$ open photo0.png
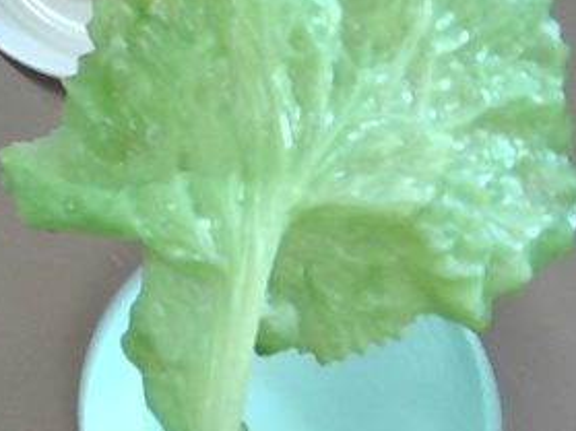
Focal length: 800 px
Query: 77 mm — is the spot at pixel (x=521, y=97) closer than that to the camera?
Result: No.
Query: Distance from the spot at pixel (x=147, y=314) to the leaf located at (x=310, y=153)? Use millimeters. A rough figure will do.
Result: approx 41 mm
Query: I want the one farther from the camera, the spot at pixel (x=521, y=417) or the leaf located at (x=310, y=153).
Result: The spot at pixel (x=521, y=417) lies farther out.
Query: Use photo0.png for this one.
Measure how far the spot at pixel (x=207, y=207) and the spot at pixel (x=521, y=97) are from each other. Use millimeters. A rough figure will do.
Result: About 61 mm.
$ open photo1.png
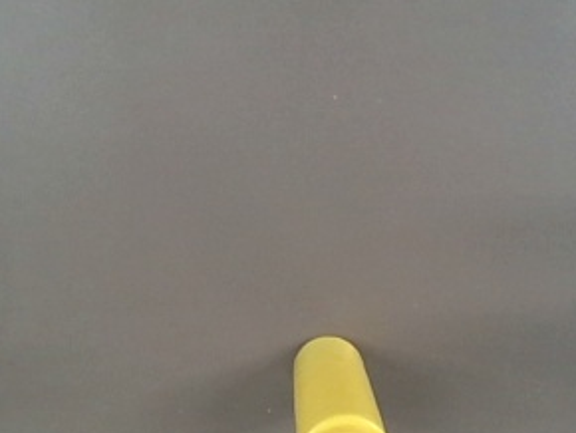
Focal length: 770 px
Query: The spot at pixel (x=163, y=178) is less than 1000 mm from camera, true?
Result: Yes.
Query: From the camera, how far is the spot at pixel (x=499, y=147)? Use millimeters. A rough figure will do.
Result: Depth: 501 mm.
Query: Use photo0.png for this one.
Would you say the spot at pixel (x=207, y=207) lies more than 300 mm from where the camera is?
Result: No.
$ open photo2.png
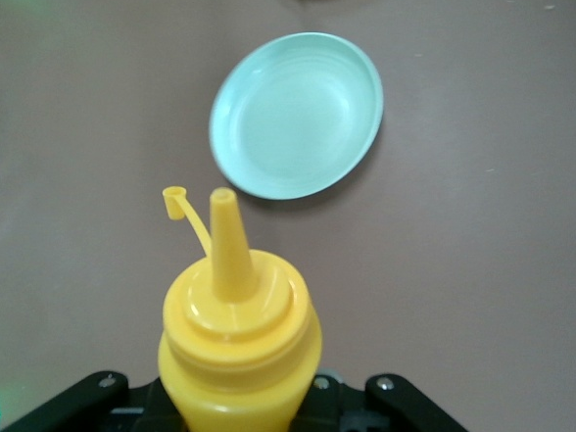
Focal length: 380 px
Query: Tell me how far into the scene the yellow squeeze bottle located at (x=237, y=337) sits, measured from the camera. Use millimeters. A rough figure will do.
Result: 89 mm, roughly.
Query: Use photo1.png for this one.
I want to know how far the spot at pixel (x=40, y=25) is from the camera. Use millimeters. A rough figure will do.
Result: Looks like 487 mm.
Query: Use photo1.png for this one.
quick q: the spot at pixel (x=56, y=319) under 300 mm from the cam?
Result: No.
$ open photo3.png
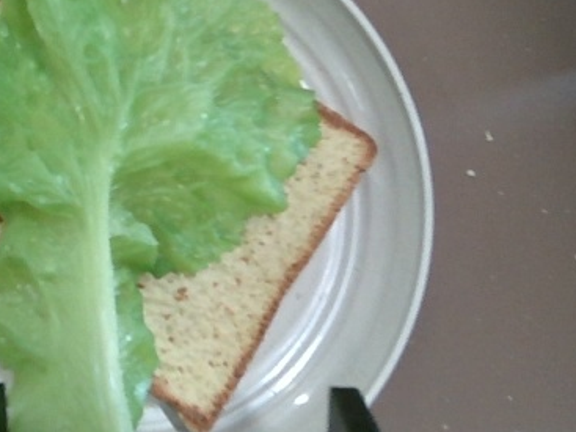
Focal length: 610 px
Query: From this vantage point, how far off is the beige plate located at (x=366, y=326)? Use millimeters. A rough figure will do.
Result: The beige plate located at (x=366, y=326) sits about 221 mm away.
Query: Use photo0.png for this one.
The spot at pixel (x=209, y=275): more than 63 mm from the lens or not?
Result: Yes.
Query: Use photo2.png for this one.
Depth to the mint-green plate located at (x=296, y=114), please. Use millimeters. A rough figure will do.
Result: Approximately 437 mm.
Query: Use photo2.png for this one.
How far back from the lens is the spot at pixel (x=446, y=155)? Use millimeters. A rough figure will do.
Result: Looks like 376 mm.
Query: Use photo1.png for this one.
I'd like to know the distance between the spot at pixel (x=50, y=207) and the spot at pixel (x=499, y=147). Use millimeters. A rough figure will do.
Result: They're about 297 mm apart.
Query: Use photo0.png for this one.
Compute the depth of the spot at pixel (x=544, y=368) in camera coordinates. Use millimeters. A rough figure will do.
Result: I'd say 398 mm.
